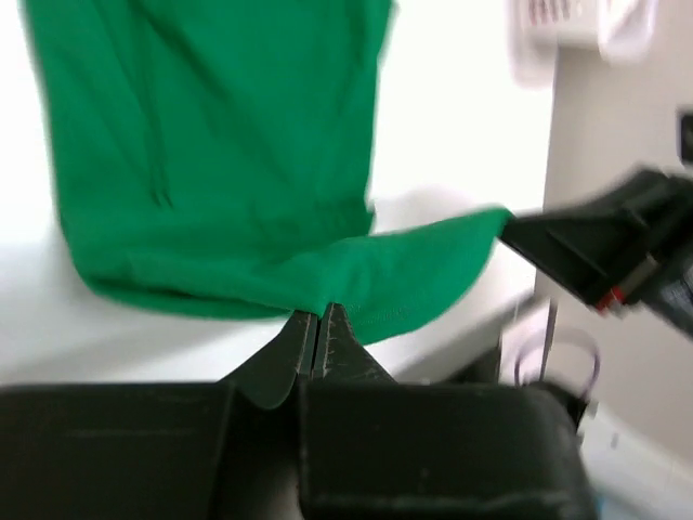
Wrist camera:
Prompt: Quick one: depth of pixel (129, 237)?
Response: 24.8 cm.

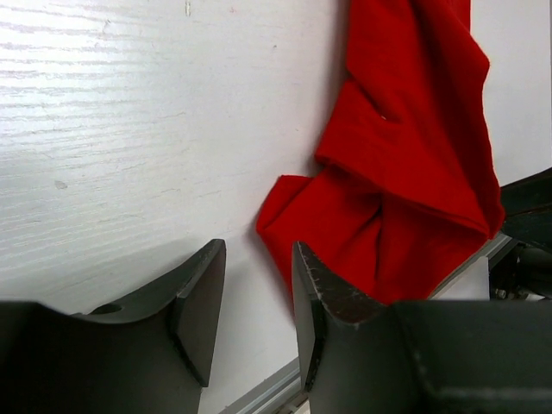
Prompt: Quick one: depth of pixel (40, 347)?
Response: 3.8 cm.

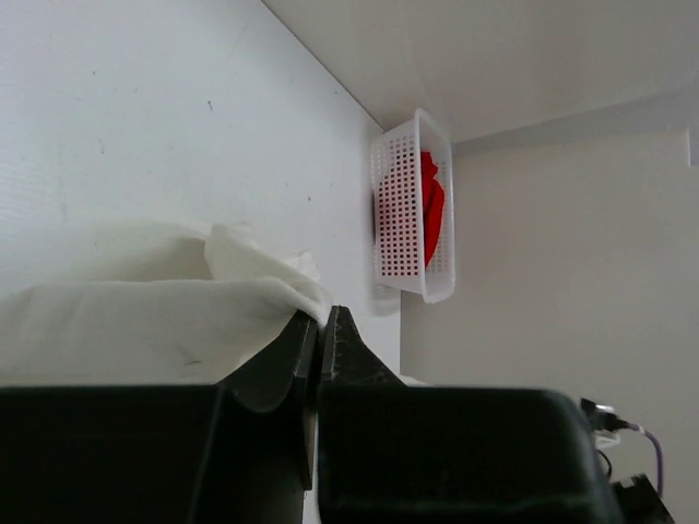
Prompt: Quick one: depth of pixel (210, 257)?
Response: 39.7 cm.

